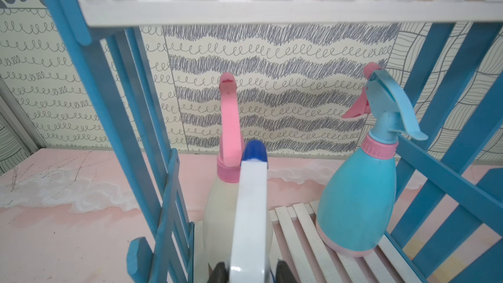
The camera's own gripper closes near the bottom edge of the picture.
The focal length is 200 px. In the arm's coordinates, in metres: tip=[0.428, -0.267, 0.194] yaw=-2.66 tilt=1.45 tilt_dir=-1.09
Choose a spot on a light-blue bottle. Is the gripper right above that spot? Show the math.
Light-blue bottle: pixel (358, 194)
Spot straight below the gripper: (251, 272)
Offset right in the picture ≈ 0.119 m
Offset up in the picture ≈ 0.111 m
Picture right, in the arm's axes = (cos(yaw), sin(yaw)) = (cos(-2.66), sin(-2.66)) = (-0.886, -0.463)
Picture up, in the arm's axes = (-sin(yaw), cos(yaw)) = (0.463, -0.886)
Move = offset right · picture right + offset up · picture up = 0.119 · (-0.886, -0.463) + 0.111 · (0.463, -0.886) = (-0.054, -0.153) m
Goal = tip + move = (0.428, -0.267) + (-0.054, -0.153) = (0.374, -0.420) m
Distance to move = √((-0.054)² + (-0.153)²) = 0.162 m
Lined up (within 0.02 m)? 0.162 ≥ 0.02, so no
